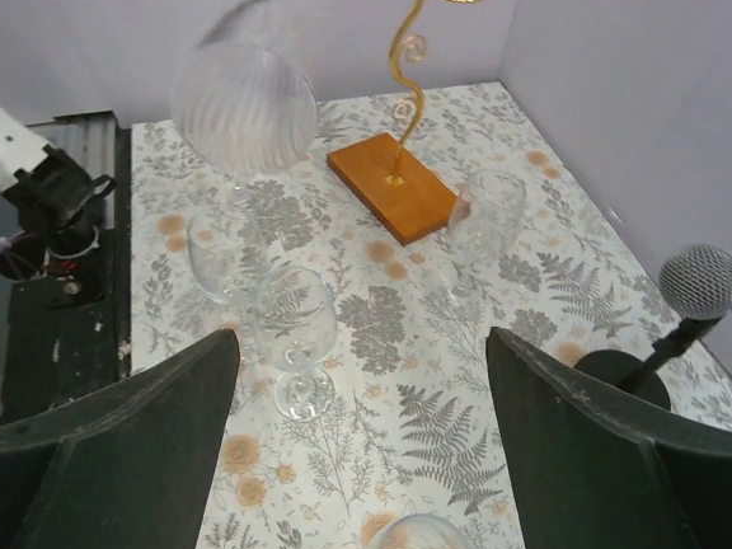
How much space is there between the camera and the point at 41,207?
579 millimetres

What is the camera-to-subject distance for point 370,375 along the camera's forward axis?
0.59m

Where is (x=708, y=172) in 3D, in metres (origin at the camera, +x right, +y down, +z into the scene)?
(0.428, -0.128, 0.617)

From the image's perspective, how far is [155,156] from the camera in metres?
0.81

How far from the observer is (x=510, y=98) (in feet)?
3.19

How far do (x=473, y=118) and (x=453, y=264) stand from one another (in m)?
0.36

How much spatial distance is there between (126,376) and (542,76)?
822mm

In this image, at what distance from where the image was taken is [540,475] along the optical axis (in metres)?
0.10

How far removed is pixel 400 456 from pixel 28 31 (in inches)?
31.56

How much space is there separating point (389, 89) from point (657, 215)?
21.49 inches

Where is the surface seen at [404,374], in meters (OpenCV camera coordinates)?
(0.046, 0.119, 0.596)

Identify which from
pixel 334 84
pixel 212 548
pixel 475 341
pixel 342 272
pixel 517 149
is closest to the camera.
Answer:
pixel 212 548

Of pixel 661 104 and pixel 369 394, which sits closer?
pixel 369 394

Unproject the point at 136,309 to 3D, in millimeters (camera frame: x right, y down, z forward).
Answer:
(-291, 44, 632)

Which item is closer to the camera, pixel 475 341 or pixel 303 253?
pixel 475 341

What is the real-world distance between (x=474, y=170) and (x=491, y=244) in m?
0.21

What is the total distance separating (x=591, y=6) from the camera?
29.48 inches

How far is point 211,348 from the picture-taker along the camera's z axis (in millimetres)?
126

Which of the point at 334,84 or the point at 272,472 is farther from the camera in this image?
the point at 334,84

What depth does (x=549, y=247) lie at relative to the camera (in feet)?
2.41

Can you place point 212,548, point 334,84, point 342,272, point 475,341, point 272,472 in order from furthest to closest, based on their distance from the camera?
point 334,84 > point 342,272 > point 475,341 > point 272,472 > point 212,548

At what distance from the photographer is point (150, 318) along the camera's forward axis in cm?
62.5

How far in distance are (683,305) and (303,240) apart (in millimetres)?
492
